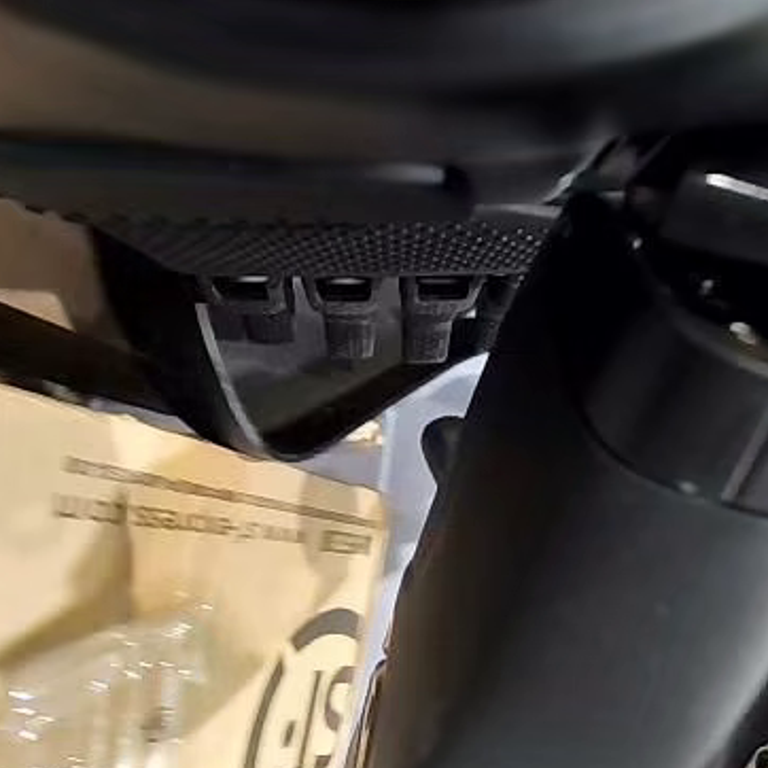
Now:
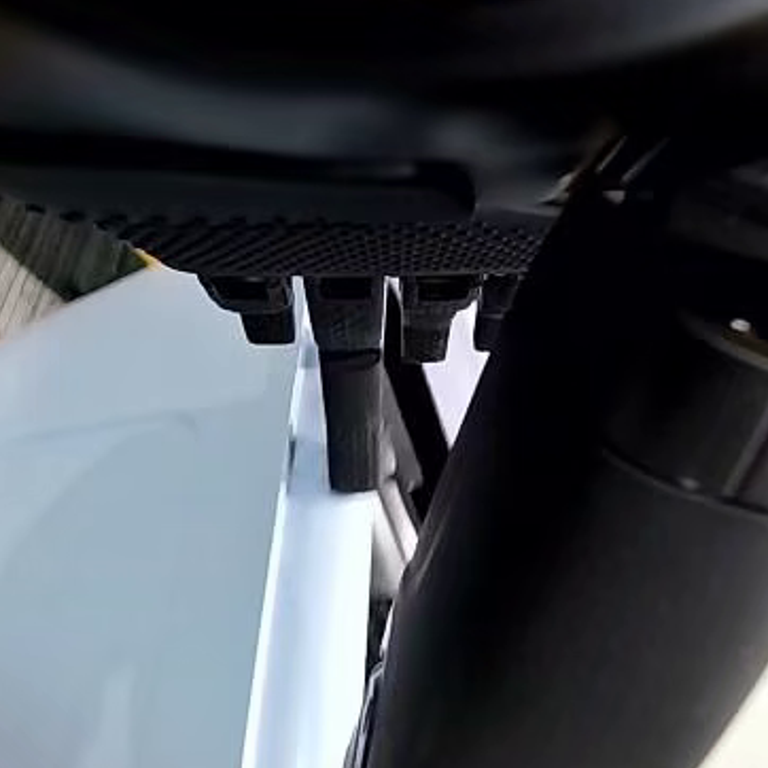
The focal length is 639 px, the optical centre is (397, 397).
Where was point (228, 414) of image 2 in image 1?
out of view
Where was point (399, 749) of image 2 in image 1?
on the gripper
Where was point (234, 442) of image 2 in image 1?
out of view
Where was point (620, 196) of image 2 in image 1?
on the gripper
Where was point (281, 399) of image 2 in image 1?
out of view
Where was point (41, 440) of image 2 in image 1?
out of view
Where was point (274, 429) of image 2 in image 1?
out of view
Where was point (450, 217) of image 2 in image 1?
on the gripper
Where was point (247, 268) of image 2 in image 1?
on the gripper
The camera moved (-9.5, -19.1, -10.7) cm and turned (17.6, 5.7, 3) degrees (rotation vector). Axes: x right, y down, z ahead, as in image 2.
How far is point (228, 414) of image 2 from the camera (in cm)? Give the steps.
In image 1: out of view, so can't triangulate
Estimated depth ≈ 22.5 cm
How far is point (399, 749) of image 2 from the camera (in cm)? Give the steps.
In image 1: it moves with the camera, so can't triangulate
Estimated depth ≈ 7.3 cm
